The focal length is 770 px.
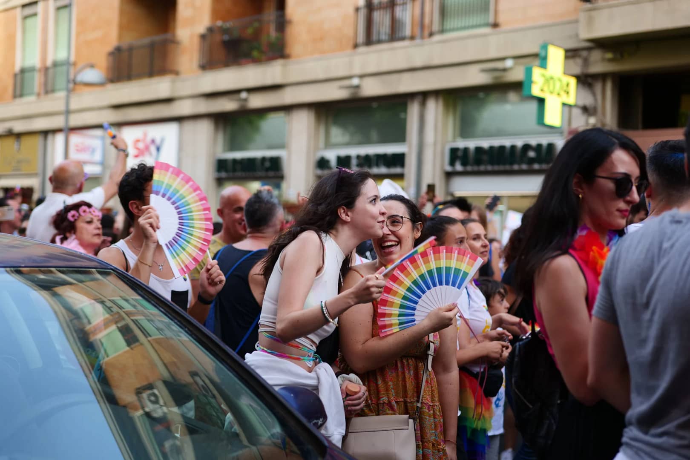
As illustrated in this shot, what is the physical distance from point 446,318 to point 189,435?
4.35ft

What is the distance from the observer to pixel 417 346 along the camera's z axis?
11.5 feet

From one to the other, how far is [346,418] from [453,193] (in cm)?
1278

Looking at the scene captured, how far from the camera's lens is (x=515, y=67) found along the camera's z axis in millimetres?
14453

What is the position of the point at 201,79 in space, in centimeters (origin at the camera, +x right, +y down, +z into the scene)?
(-373, -391, 1988)

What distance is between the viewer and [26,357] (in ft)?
7.50

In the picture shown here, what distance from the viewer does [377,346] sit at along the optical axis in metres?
3.34

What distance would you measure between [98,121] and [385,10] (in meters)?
10.5

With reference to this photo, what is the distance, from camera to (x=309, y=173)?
18.1 meters

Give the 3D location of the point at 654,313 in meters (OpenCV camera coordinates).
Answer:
(0.73, 0.20, 1.81)

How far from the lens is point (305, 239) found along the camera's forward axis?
3.22m

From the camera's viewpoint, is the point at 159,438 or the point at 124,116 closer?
the point at 159,438

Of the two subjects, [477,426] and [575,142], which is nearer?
[575,142]

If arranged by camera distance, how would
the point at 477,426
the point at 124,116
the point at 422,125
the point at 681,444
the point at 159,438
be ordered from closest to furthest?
1. the point at 681,444
2. the point at 159,438
3. the point at 477,426
4. the point at 422,125
5. the point at 124,116

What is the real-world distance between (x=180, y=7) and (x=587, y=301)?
20.4m

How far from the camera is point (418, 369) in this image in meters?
3.51

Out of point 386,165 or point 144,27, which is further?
point 144,27

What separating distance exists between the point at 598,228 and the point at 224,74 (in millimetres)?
17712

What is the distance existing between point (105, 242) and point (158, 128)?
51.6ft

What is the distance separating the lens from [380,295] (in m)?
3.02

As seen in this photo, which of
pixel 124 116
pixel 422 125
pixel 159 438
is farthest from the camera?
pixel 124 116

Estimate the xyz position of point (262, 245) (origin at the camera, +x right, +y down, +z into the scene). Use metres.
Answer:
(-0.53, 0.10, 4.93)

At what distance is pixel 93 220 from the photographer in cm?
552
